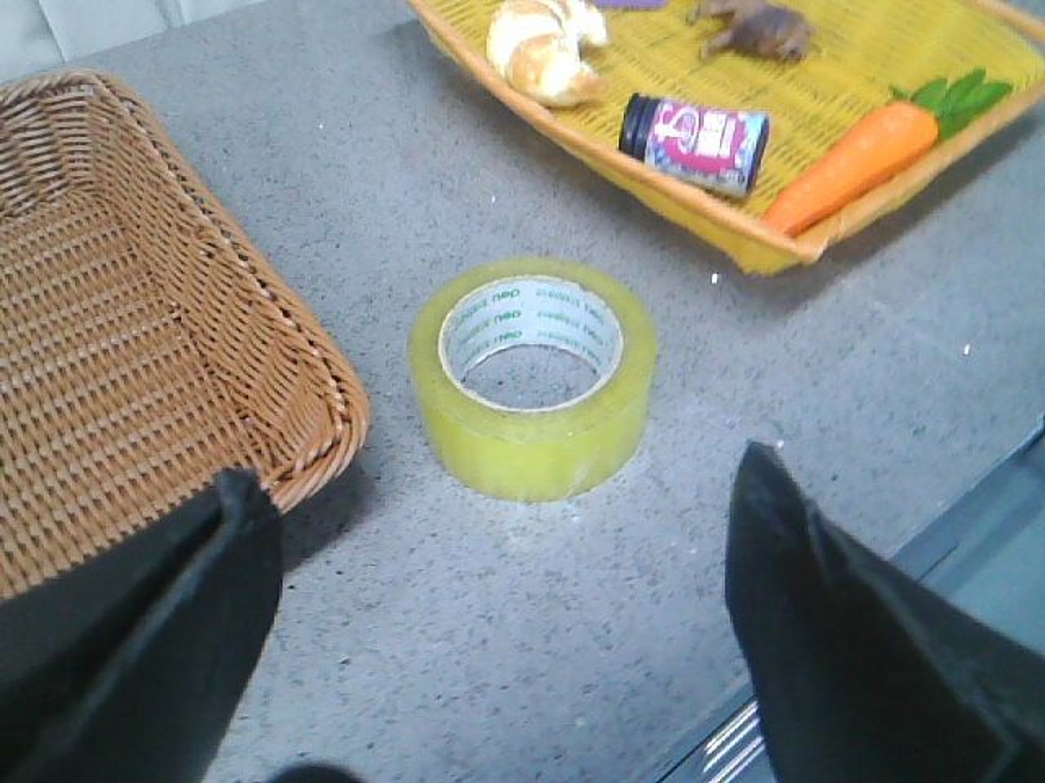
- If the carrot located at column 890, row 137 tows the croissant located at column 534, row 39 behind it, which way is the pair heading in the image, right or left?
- right
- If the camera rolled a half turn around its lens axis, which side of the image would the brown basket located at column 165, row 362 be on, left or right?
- right
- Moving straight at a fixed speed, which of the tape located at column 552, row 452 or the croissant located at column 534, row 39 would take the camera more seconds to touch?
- the croissant
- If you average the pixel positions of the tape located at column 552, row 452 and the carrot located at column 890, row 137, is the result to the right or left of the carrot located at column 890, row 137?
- left
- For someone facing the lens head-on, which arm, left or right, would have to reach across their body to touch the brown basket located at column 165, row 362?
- left
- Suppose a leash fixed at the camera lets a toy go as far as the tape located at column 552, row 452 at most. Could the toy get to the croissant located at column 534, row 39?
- no
